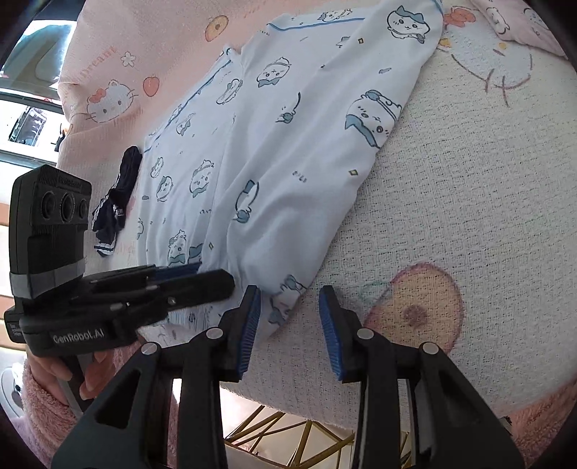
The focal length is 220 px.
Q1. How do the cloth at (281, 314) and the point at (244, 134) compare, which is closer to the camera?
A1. The cloth at (281, 314), it seems.

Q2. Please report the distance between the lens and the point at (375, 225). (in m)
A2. The depth is 0.116m.

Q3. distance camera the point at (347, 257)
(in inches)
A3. The depth is 4.9in.

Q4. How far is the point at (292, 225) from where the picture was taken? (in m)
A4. 0.135m or so.

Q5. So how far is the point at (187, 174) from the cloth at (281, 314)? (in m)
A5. Estimated: 0.188m.

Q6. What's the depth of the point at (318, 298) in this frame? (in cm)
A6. About 13.0cm.

